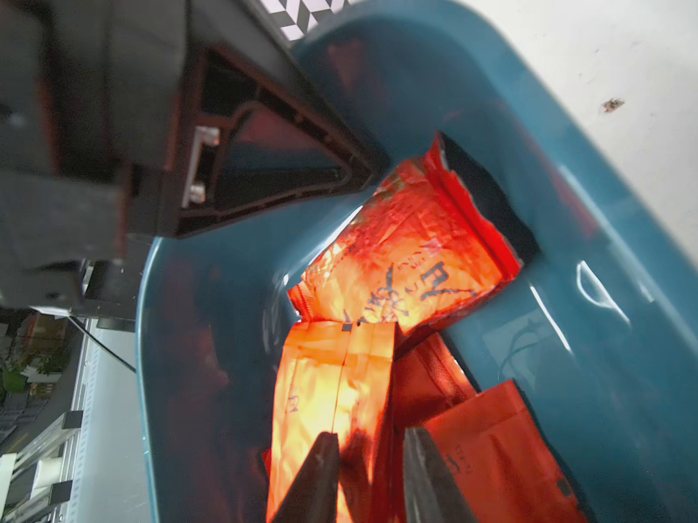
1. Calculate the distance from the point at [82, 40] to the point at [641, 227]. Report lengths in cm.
9.8 centimeters
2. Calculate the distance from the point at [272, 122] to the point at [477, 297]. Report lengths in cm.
8.3 centimeters
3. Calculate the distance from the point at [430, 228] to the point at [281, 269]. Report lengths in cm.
10.0 centimeters
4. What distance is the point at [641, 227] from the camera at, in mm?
54 millimeters
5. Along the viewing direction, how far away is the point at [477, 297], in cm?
9.5 centimeters
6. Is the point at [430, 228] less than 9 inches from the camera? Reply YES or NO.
YES
